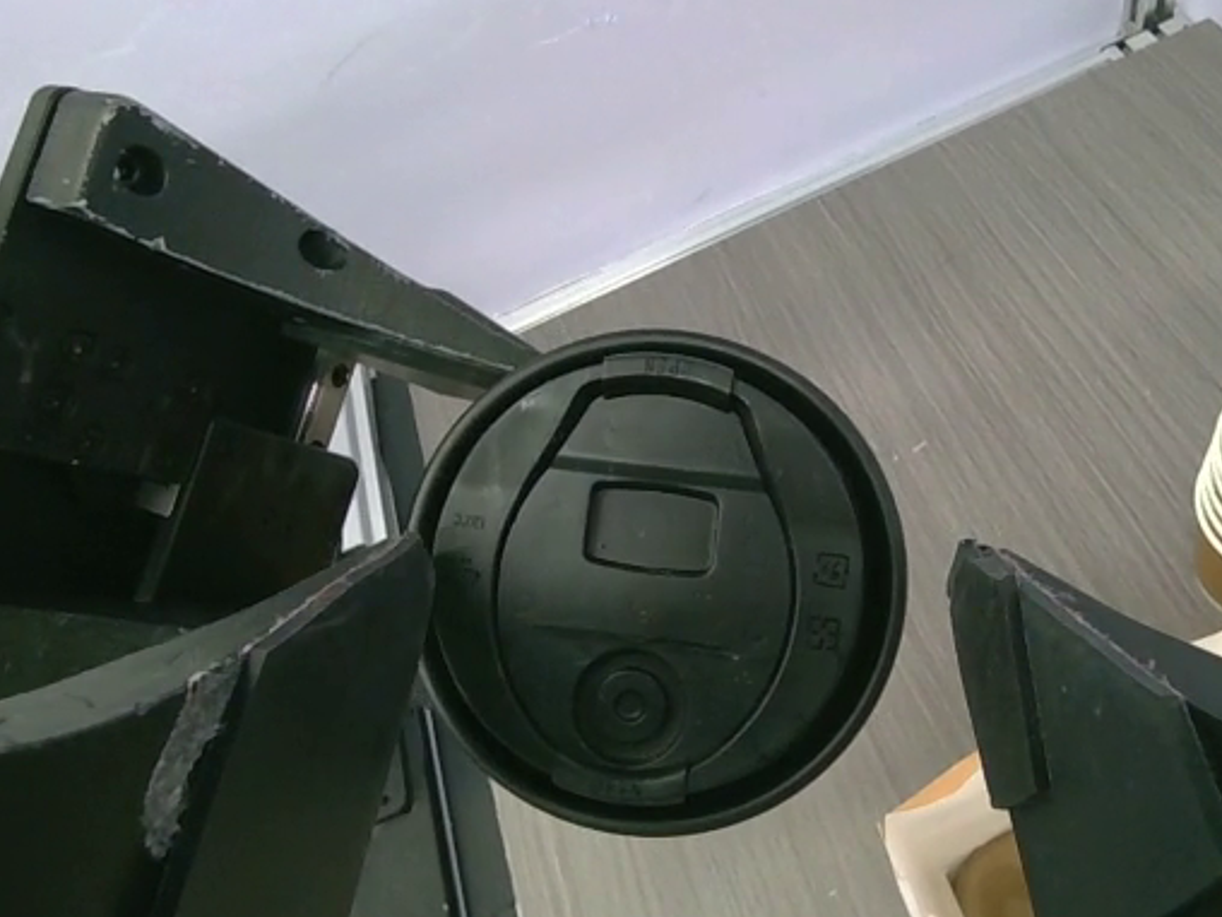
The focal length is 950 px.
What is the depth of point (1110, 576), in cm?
54.5
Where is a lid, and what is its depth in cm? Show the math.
Pixel: (657, 523)
Endpoints: (640, 332), (682, 831)
Size in pixels = √((682 − 640)² + (831 − 332)²) = 501 px
Actual size ≈ 8.1 cm
Depth = focal length × actual size ÷ size in pixels = 950 × 8.1 ÷ 501 = 15.4 cm
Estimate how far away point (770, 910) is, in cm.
50.5
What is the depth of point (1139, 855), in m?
0.090
